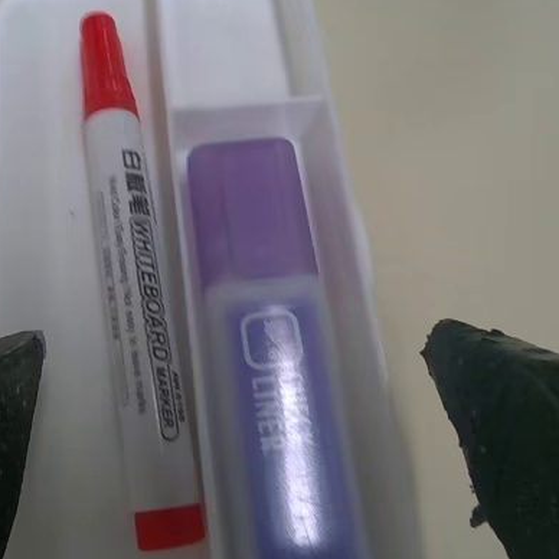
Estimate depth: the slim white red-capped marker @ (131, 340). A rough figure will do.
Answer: 13 centimetres
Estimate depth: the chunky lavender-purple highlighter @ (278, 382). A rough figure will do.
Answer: 12 centimetres
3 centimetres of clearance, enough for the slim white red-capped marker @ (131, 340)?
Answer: yep
